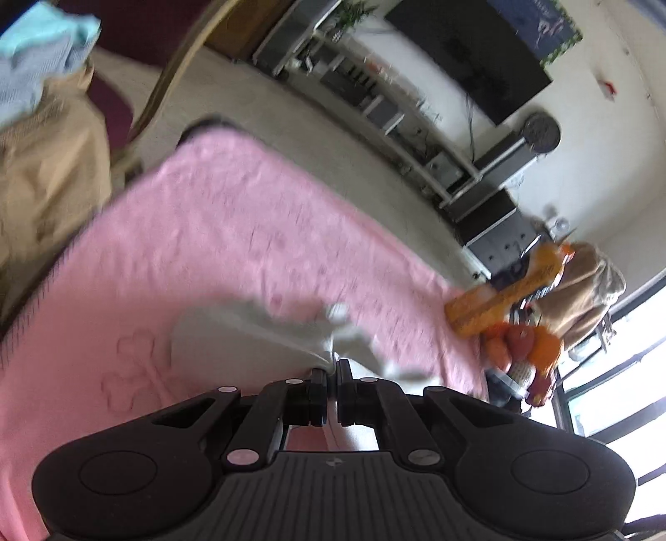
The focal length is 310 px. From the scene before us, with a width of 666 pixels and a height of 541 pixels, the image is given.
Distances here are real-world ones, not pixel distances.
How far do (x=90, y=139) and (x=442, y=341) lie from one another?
1.979ft

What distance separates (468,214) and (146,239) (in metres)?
2.550

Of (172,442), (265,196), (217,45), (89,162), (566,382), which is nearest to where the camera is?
(172,442)

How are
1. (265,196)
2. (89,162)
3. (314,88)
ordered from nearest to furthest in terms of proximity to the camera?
1. (89,162)
2. (265,196)
3. (314,88)

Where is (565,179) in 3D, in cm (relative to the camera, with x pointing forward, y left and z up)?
(207.4, -206.6, 104.1)

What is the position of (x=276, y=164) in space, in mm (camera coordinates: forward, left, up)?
(493, 101, 225)

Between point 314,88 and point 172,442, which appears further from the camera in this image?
point 314,88

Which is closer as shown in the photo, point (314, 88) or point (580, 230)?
point (314, 88)

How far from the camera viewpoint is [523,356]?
0.609 meters

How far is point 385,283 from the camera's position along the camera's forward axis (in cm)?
52.2

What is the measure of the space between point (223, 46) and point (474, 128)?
1.931 meters

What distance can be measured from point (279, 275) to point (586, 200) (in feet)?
10.426

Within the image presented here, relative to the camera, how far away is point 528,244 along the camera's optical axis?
2.202 metres

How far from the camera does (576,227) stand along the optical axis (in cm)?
236.9

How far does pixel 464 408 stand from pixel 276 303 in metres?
0.280

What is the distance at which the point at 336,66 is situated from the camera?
1.752 meters

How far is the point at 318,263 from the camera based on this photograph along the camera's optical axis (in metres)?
0.430

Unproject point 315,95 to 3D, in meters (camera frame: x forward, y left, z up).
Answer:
(1.936, 0.142, 1.466)

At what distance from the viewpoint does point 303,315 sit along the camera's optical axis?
36.0 centimetres

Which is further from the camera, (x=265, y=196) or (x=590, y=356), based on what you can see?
(x=590, y=356)

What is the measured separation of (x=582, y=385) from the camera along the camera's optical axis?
2148 millimetres

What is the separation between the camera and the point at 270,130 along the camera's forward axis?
1.373 meters

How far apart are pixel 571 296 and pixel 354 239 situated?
1.578 m
